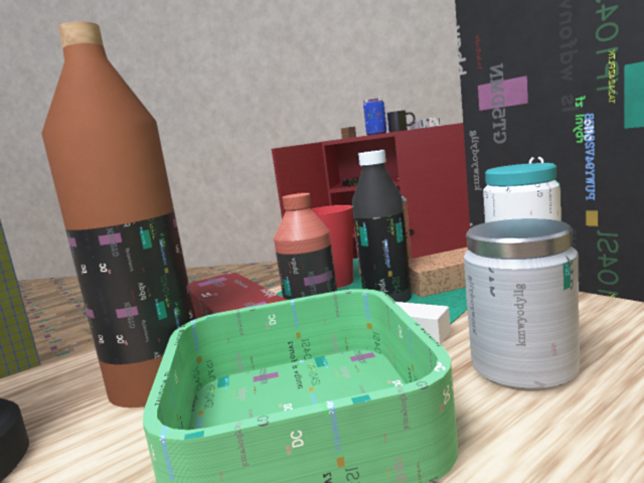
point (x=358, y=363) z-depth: 16.3 inches
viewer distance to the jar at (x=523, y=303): 12.9 inches
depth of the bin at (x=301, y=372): 16.2 inches
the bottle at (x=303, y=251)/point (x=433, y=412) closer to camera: point (x=433, y=412)
